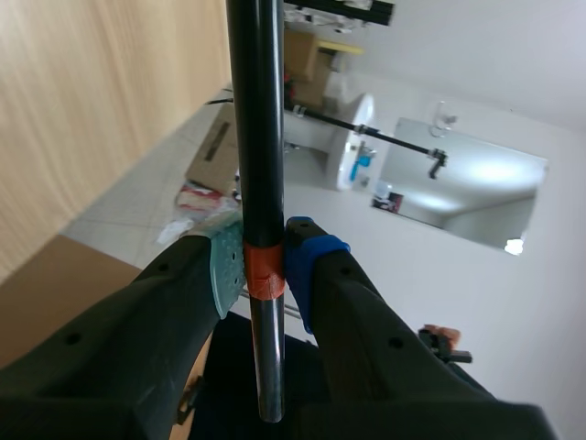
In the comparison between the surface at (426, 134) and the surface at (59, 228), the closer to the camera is the surface at (59, 228).
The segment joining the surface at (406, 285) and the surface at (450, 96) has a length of 1.2 metres.
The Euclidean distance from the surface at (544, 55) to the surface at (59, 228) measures 2.0 metres.
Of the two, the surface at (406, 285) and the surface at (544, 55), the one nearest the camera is the surface at (544, 55).
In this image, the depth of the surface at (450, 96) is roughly 2.2 metres.
